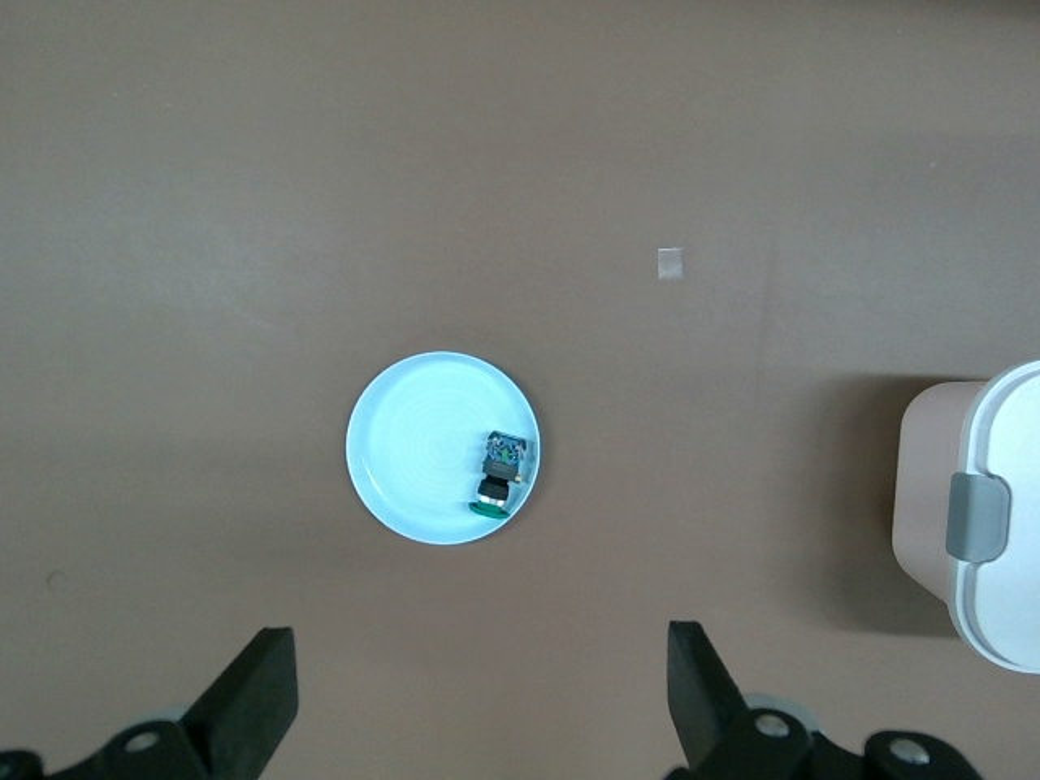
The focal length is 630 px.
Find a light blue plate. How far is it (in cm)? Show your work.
Position in the image: (424, 418)
Opposite edges: (442, 353), (442, 543)
Size in the image = 543 - 353 = 190 px
Actual size ~ 18.2 cm
Depth = focal length * actual size / size in the image = 630 * 18.2 / 190 = 60.3 cm
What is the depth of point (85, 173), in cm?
60.1
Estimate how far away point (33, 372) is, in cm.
61.4
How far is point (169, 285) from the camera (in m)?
0.607
